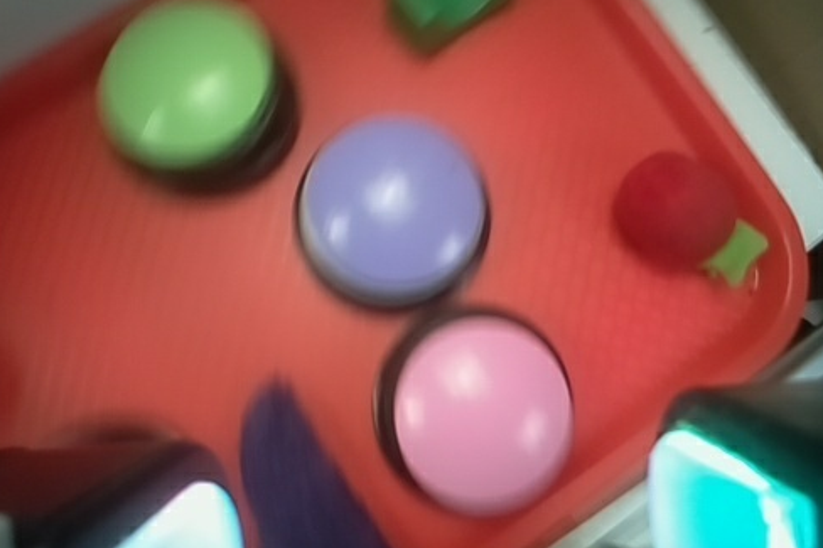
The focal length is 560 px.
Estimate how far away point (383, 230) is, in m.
0.24
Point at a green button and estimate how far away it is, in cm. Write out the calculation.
Location: (186, 85)
Edges: (100, 82), (272, 82)
Apparent span = 272 − 100 = 172 px
True span ≈ 7.8 cm
Depth = focal length × true span / apparent span = 560 × 7.8 / 172 = 25.4 cm
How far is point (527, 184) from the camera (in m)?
0.28
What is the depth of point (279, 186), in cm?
26.8
